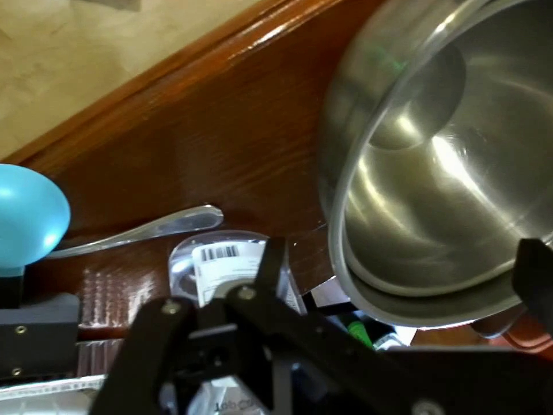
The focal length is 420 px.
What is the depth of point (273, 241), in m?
0.150
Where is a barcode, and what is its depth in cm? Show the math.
Pixel: (226, 251)
Edge pixels: (201, 255), (238, 249)
Size in the image = sqrt((238 - 201)**2 + (255 - 249)**2) = 37 px
Actual size ~ 2.9 cm
Distance from the camera = focal length * actual size / size in the image = 420 * 2.9 / 37 = 32.9 cm
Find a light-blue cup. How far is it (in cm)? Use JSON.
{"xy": [8, 205], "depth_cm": 25.9}
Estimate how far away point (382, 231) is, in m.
0.348
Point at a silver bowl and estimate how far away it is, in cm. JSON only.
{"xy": [492, 94], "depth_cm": 33.5}
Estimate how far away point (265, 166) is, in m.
0.341
